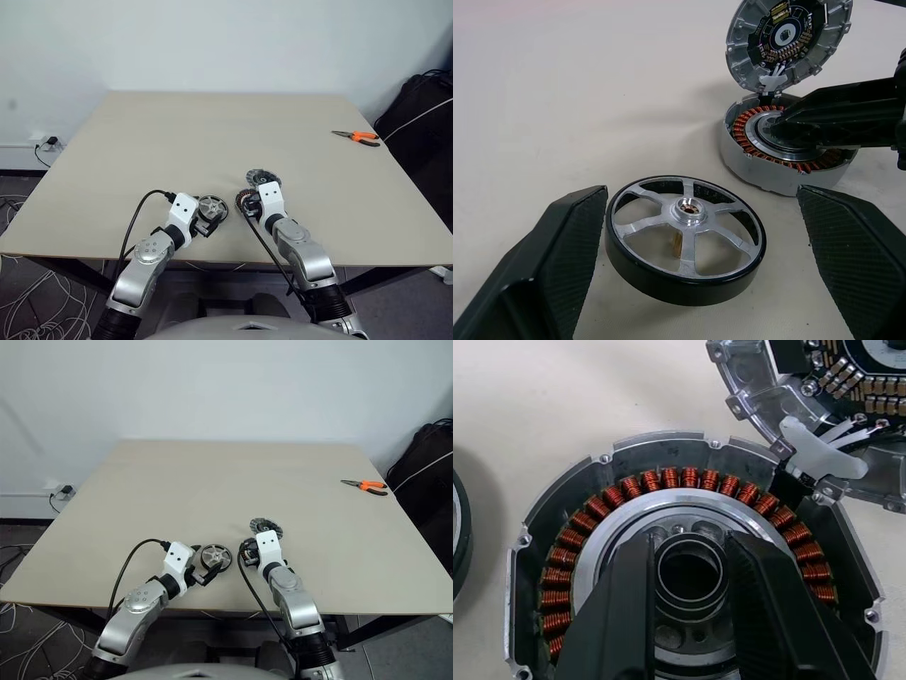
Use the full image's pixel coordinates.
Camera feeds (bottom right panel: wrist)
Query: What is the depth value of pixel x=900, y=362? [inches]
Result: 3.4 inches
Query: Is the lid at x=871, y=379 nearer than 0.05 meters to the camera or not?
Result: Nope
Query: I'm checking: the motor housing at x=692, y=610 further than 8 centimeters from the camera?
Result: Yep
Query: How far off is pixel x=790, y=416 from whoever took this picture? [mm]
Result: 109 millimeters
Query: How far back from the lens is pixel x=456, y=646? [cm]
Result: 11.2 centimeters
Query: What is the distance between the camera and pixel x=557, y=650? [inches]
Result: 3.8 inches
